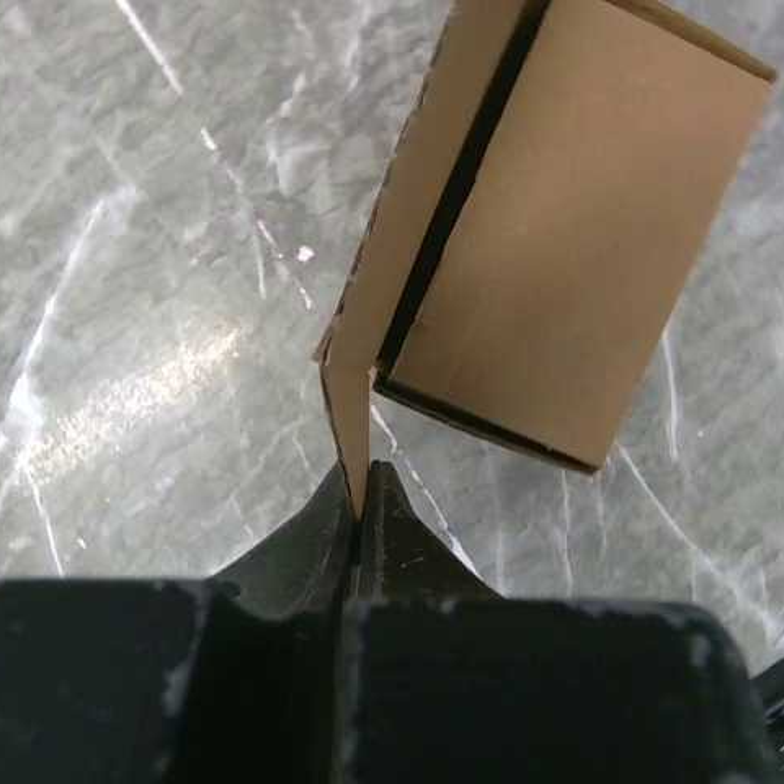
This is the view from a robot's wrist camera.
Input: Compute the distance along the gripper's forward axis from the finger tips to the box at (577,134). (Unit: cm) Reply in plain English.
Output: Around 6.4 centimeters forward.
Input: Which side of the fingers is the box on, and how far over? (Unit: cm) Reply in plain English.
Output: Something like 4.9 centimeters right.
